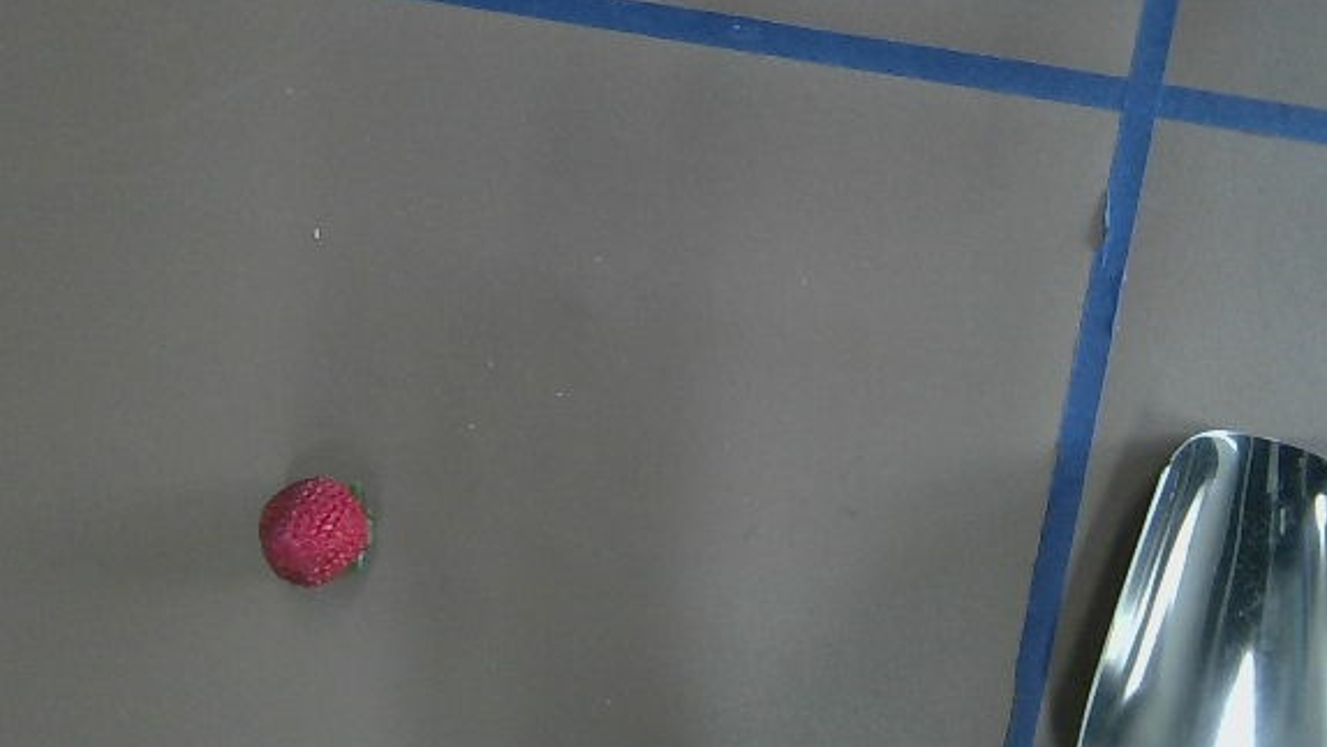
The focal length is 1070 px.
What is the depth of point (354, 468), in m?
0.332
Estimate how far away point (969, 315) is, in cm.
32.2
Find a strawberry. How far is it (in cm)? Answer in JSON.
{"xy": [317, 535], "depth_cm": 31.1}
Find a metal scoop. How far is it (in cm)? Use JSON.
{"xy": [1244, 711], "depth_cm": 31.0}
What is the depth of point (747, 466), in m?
0.327
